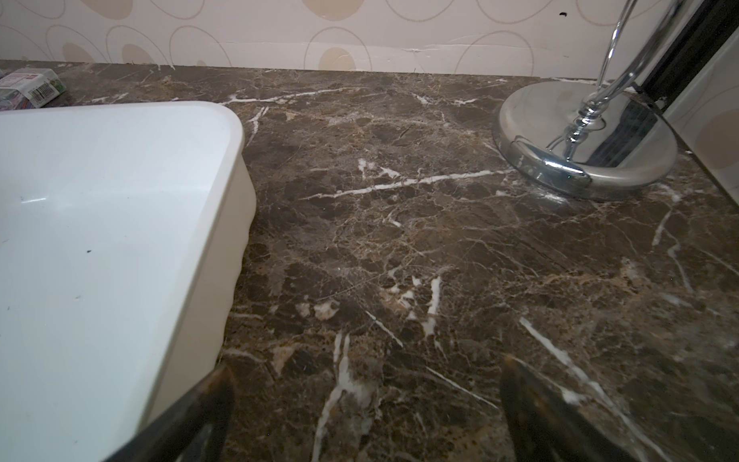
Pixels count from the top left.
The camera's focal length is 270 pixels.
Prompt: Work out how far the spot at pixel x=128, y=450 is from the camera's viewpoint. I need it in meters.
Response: 0.061 m

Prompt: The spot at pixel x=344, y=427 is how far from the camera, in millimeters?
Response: 142 mm

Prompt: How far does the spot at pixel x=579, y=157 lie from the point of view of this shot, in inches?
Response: 8.8 in

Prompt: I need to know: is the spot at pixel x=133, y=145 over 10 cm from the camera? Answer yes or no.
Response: yes

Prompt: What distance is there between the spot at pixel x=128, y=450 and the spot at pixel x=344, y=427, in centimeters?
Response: 10.3 cm

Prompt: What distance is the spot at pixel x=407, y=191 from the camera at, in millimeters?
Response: 235 mm

